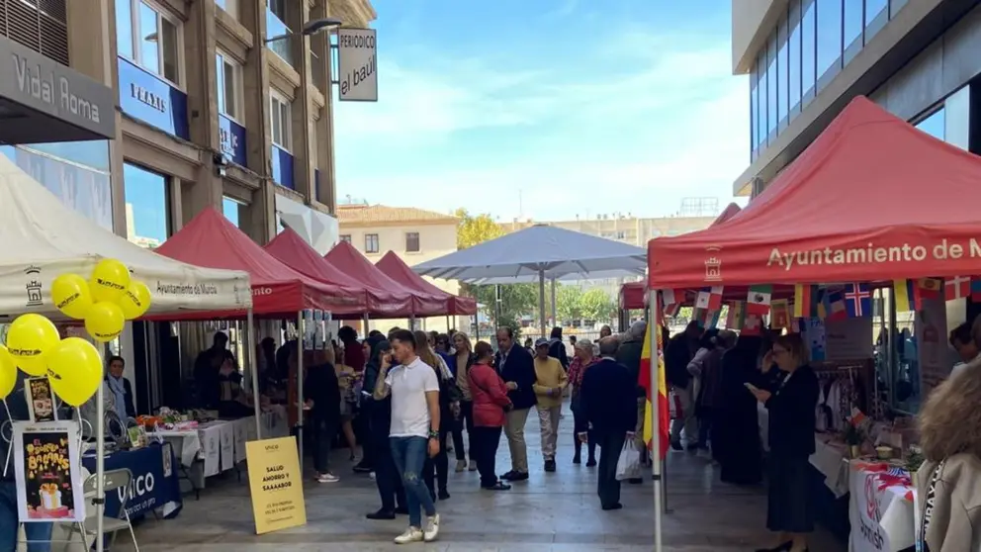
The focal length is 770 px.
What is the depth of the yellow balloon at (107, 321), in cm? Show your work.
Edge pixels: (83, 320), (125, 320)
True span: about 26.3 cm
Apparent span = 125 - 83 = 42 px
Depth = focal length * true span / apparent span = 770 * 26.3 / 42 = 482.2 cm
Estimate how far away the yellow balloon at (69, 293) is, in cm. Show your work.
Edge pixels: (71, 273), (71, 318)
True span: about 27.9 cm
Apparent span = 318 - 273 = 45 px
Depth = focal length * true span / apparent span = 770 * 27.9 / 45 = 477.4 cm
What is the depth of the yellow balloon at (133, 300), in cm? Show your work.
Edge pixels: (132, 279), (132, 320)
True span: about 26.9 cm
Apparent span = 320 - 279 = 41 px
Depth = focal length * true span / apparent span = 770 * 26.9 / 41 = 505.2 cm
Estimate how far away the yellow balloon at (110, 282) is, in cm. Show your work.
Edge pixels: (110, 258), (110, 301)
True span: about 27.2 cm
Apparent span = 301 - 258 = 43 px
Depth = focal length * true span / apparent span = 770 * 27.2 / 43 = 487.1 cm
